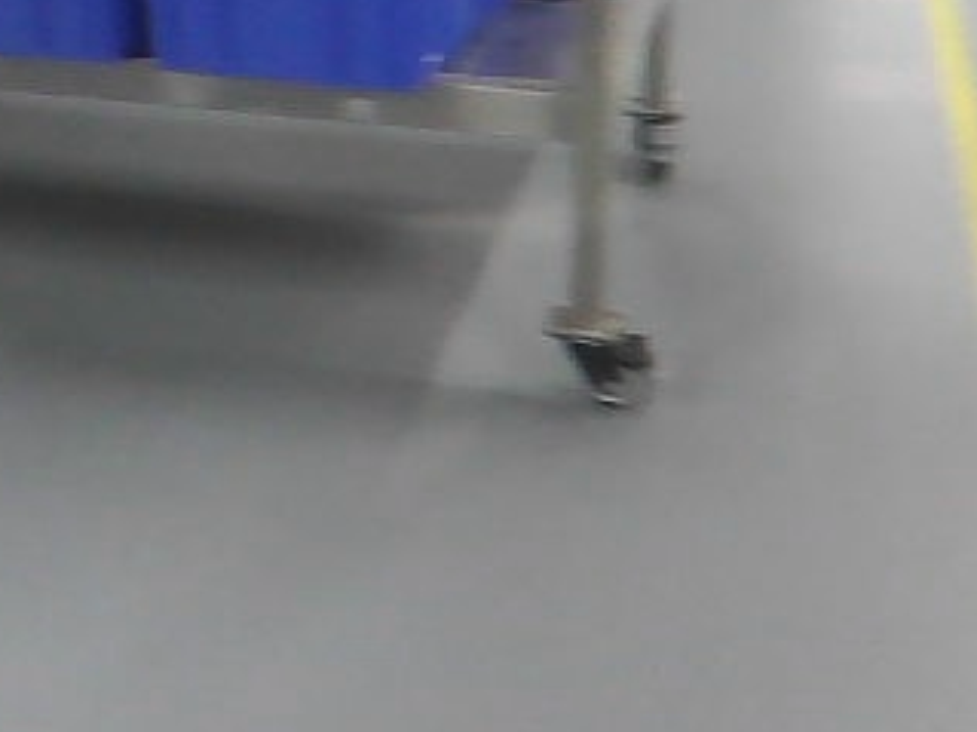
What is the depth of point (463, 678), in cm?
137.2
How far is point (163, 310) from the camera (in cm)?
207.5
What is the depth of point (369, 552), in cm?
157.0
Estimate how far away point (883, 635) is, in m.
1.448
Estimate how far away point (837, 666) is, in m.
1.386
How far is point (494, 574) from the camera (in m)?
1.523
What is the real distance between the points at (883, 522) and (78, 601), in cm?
84.0
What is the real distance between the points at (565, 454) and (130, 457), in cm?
49.8
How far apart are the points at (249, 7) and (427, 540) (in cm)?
61.0
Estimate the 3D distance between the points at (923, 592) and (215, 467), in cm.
76.5
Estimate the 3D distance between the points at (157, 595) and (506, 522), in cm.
37.6
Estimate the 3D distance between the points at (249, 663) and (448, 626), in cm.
19.4
